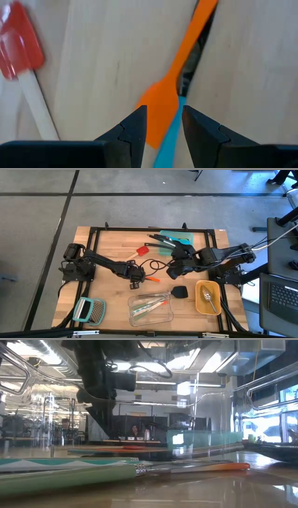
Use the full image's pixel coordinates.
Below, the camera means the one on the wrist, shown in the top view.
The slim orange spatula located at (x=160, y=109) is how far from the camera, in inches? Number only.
5.8
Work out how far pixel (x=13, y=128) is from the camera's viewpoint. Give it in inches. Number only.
7.7
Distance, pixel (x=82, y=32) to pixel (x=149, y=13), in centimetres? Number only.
7.9
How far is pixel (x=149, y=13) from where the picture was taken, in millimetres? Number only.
153
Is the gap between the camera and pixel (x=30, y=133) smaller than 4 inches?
no
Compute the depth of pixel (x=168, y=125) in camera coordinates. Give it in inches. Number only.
5.8
